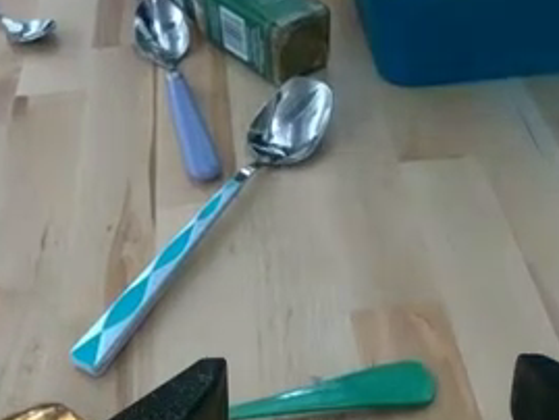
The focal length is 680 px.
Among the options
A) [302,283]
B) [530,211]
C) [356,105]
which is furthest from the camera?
[356,105]

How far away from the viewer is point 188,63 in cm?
44.1

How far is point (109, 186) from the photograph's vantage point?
0.368m

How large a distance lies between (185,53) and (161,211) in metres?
0.135

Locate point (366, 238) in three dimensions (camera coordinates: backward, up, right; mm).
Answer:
(-330, -14, 43)

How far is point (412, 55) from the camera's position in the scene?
0.391 metres

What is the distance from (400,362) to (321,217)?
0.094 meters

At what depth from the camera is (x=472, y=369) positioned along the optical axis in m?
0.276

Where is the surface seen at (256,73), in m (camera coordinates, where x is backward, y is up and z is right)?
(-0.428, 0.084, -0.013)

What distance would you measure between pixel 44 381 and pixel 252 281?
0.100m

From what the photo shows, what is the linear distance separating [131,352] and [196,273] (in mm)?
49

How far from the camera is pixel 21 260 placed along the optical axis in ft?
1.097

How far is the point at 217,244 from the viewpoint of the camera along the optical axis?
1.092 feet

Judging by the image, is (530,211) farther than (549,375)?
Yes

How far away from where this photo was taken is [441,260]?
1.042 ft

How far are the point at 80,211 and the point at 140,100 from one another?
0.305 feet

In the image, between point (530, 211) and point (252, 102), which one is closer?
point (530, 211)

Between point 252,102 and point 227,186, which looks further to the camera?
point 252,102

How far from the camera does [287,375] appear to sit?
0.280m

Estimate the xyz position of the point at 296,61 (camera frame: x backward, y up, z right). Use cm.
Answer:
(-40.9, 8.7, 1.1)

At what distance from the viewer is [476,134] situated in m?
0.379

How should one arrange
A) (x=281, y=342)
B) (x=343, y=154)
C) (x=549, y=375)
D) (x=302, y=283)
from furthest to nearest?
1. (x=343, y=154)
2. (x=302, y=283)
3. (x=281, y=342)
4. (x=549, y=375)

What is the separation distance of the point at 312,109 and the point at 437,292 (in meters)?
0.125
